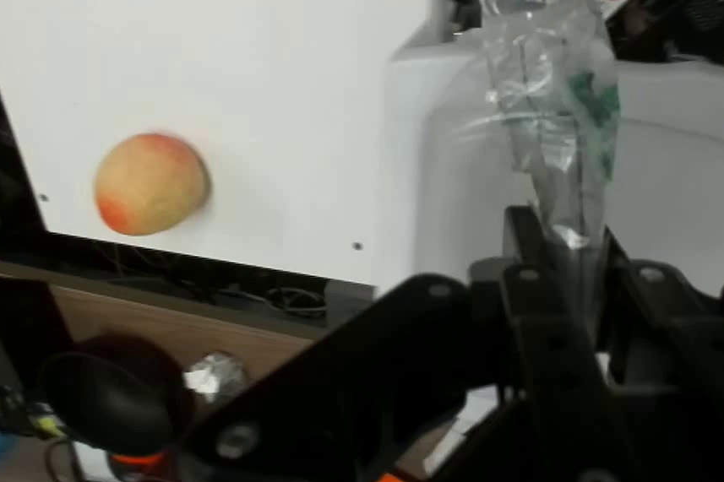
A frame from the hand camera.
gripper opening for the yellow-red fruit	8.2 centimetres.
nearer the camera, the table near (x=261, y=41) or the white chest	The white chest.
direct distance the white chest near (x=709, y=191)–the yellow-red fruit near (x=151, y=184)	37.1 centimetres.
